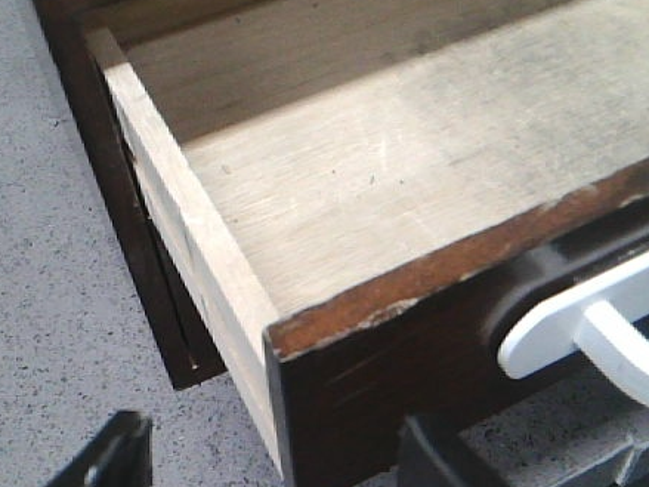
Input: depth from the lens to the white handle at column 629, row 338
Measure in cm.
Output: Its depth is about 17.2 cm.
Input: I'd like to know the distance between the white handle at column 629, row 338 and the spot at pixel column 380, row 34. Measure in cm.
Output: About 19.6 cm apart.
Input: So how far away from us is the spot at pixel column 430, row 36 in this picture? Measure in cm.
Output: Depth: 32.5 cm.
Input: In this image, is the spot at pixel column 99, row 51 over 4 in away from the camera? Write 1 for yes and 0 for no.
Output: 1
